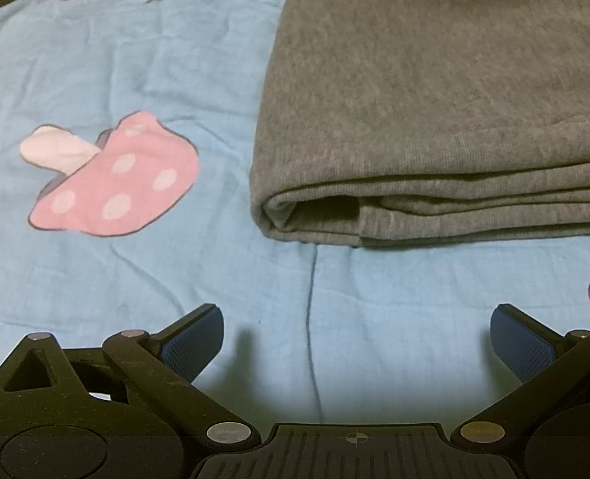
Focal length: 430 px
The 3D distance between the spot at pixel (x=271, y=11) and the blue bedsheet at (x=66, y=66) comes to 20 cm.
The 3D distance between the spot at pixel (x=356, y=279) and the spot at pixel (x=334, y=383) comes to 5 cm.
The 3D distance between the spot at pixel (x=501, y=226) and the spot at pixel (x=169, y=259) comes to 17 cm.
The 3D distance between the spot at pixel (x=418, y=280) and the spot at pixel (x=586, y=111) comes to 14 cm.
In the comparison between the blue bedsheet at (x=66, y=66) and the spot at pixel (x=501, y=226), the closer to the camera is the spot at pixel (x=501, y=226).
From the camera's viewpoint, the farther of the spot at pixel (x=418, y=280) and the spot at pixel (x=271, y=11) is the spot at pixel (x=271, y=11).
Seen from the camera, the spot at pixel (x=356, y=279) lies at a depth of 21 cm.
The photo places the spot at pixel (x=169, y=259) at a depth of 22 cm.
